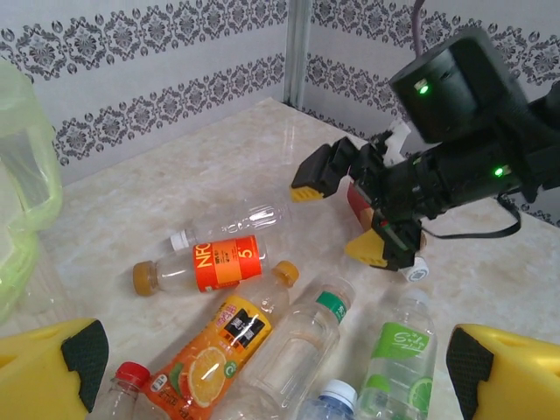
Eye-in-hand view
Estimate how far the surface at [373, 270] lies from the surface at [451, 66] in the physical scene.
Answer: approx. 30.3 cm
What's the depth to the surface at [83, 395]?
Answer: approx. 8.4 cm
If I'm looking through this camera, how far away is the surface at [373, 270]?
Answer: approx. 46.5 cm
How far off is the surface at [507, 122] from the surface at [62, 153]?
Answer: approx. 58.7 cm
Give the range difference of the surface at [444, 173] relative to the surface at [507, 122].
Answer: approx. 5.1 cm
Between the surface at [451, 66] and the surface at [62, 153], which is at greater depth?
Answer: the surface at [62, 153]
